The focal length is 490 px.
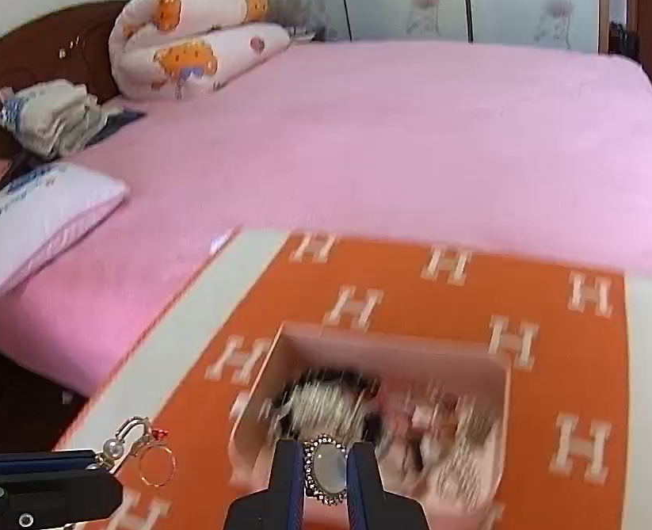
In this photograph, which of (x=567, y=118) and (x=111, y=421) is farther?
(x=567, y=118)

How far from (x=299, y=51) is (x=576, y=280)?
1.893 m

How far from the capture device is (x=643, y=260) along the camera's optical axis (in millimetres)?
633

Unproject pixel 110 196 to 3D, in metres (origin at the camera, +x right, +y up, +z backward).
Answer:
(-0.471, 0.163, -1.000)

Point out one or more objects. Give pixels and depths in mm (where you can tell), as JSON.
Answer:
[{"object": "pink jewelry box", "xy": [466, 365], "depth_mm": 340}, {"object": "pink bed", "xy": [419, 143], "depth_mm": 1048}, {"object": "earring", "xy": [142, 448]}]

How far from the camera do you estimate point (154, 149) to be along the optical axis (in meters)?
1.321

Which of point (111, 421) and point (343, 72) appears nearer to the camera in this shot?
point (111, 421)

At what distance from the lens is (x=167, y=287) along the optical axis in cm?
76.9

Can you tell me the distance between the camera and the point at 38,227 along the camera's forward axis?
0.895m

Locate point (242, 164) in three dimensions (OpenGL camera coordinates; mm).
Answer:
(-191, 235, -1102)

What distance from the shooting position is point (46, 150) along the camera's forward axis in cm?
142.7

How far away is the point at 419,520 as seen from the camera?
3.33 inches

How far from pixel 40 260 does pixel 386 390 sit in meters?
0.840

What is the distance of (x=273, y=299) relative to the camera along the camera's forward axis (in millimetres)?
491

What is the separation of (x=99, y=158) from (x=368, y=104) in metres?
0.820

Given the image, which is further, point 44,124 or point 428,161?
point 44,124

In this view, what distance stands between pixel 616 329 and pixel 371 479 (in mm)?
381

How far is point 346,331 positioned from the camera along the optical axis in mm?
437
